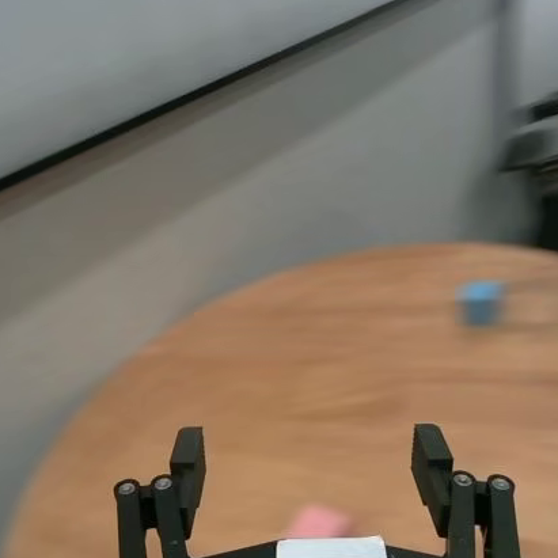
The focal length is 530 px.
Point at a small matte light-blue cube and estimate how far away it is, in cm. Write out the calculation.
Pixel: (481, 298)
Edges: (481, 281), (481, 325)
Apparent size = 325 - 281 = 44 px
True size ≈ 4.0 cm
Depth = focal length · true size / apparent size = 530 · 4.0 / 44 = 48.2 cm
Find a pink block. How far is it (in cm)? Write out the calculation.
Pixel: (315, 522)
Edges: (293, 522), (352, 522)
Apparent size = 352 - 293 = 59 px
True size ≈ 3.7 cm
Depth = focal length · true size / apparent size = 530 · 3.7 / 59 = 33.2 cm
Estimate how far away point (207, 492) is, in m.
0.425
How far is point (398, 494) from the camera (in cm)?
36.9
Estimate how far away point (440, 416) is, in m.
0.419
